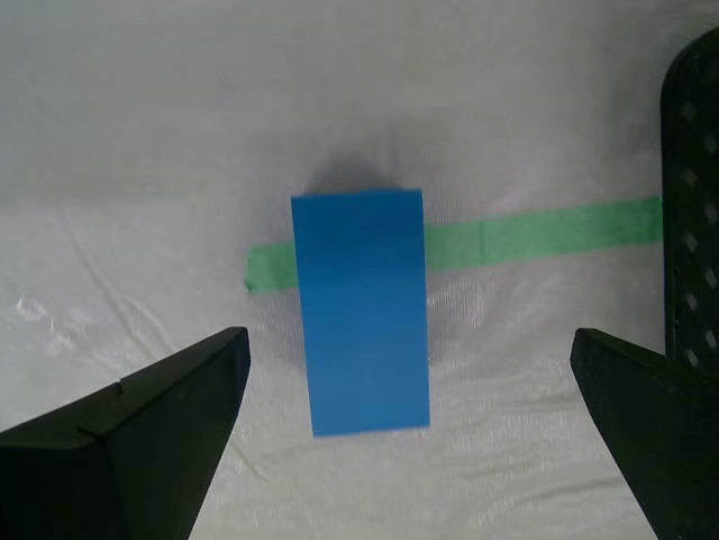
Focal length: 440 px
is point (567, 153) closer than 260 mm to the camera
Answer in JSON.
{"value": true}
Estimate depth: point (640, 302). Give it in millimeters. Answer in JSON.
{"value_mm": 187}
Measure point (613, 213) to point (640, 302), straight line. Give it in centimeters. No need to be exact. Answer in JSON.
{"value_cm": 4}
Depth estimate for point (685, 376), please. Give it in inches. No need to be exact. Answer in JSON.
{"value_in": 3}
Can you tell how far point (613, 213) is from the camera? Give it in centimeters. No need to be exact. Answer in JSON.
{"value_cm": 18}
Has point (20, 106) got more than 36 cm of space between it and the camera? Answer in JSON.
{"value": false}
